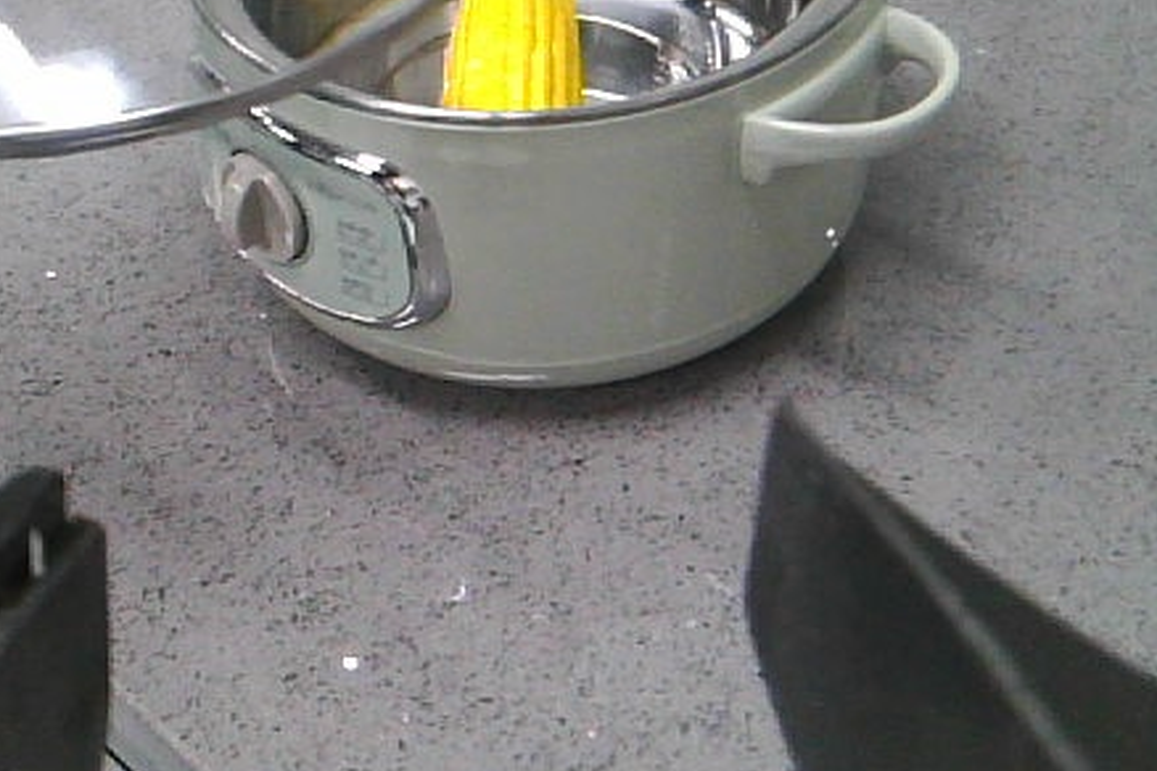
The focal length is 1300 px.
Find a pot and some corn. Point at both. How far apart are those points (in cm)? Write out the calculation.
Pot: pixel (608, 238), depth ≈ 38.6 cm
Corn: pixel (516, 56), depth ≈ 45.0 cm
Offset across the image ≈ 6.5 cm
Depth offset = 45.0 - 38.6 = 6.4 cm
Straight-line distance = sqrt(offset across the image^2 + depth offset^2) = sqrt(6.5^2 + 6.4^2) = 9.1 cm
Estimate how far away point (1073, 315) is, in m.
0.461
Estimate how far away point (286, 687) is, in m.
0.387
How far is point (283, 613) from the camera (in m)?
0.406
